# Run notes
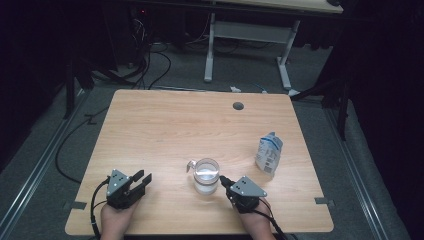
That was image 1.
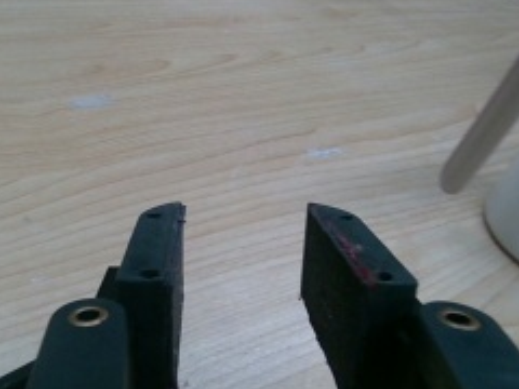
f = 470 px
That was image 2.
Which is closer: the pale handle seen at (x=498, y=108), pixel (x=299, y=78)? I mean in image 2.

The pale handle seen at (x=498, y=108) sits closer.

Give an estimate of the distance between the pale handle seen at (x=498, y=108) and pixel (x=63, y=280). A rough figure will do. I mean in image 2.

About 7 inches, straight-line.

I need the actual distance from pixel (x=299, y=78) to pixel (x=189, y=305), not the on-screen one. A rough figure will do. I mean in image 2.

Looks like 8 inches.

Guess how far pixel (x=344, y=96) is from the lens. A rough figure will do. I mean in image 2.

Roughly 12 inches.

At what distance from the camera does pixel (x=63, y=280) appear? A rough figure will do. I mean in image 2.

Around 6 inches.

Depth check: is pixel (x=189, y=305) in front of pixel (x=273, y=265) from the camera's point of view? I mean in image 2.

yes

